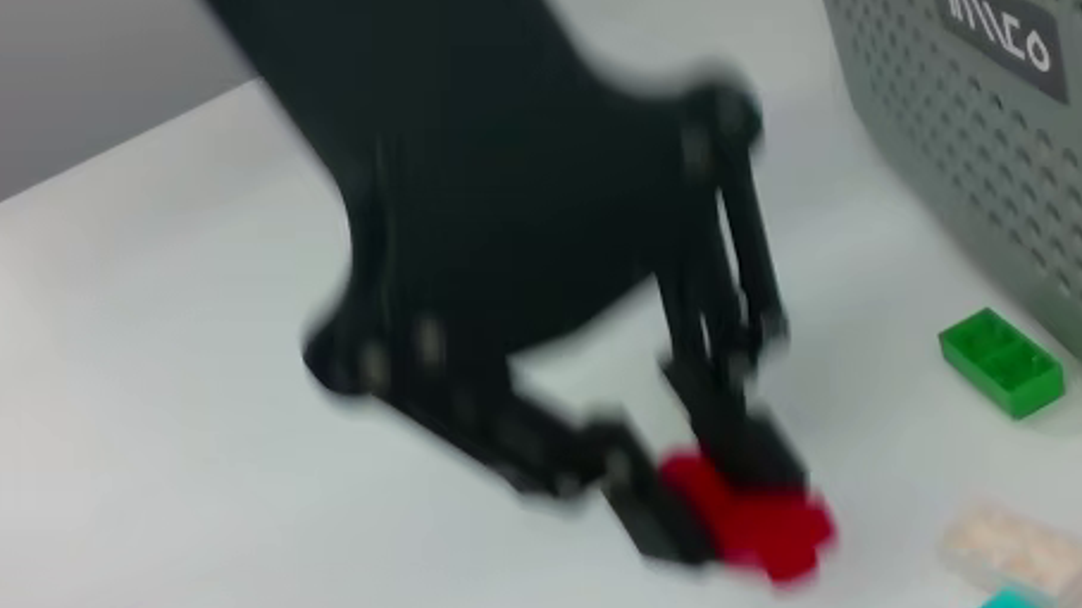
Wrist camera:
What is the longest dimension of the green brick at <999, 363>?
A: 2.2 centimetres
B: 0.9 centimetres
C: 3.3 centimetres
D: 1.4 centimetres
C
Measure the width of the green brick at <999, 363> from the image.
1.8 centimetres
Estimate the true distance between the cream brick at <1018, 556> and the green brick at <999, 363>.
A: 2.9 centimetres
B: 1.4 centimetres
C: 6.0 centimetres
C
